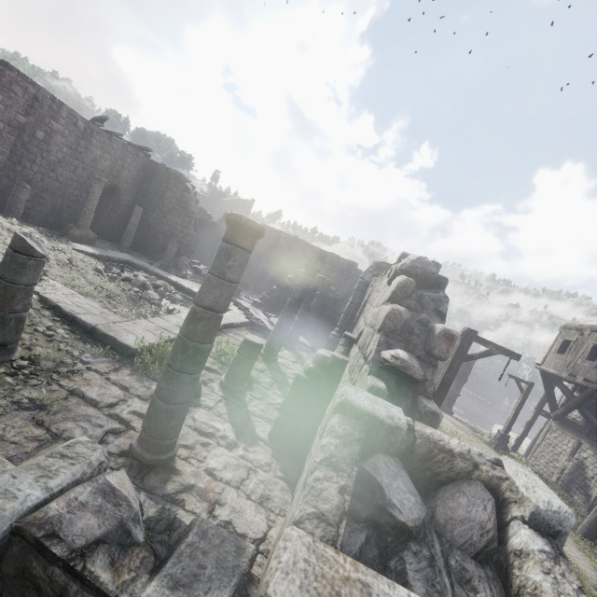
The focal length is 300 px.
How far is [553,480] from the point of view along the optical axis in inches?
641

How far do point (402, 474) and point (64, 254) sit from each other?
1506 centimetres

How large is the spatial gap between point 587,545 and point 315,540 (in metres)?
14.6

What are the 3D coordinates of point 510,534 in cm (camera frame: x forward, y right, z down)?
(166, 118, 132)

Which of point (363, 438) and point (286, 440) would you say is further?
point (286, 440)

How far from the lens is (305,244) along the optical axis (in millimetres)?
30859

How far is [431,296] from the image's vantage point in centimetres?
408

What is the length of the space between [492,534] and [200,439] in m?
5.09

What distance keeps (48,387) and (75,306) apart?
342 cm

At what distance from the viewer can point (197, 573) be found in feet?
5.65

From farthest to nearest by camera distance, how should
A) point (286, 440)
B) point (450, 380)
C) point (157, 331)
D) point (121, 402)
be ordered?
1. point (157, 331)
2. point (450, 380)
3. point (286, 440)
4. point (121, 402)

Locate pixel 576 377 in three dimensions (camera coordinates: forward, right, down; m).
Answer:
(15.36, 14.28, 4.06)

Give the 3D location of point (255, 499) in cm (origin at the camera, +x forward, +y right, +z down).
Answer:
(475, -69, 320)

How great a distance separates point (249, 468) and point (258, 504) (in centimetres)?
81

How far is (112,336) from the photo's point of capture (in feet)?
23.9

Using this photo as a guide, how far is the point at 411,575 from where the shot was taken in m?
1.46

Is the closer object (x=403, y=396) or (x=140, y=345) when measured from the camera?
(x=403, y=396)

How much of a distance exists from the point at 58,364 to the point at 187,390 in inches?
131

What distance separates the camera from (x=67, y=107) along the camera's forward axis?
16.5 meters

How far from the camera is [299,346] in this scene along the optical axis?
52.3 ft

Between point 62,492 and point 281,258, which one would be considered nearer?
point 62,492

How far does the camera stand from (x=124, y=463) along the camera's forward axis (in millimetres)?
4406

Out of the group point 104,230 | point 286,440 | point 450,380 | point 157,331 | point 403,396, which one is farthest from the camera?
point 104,230
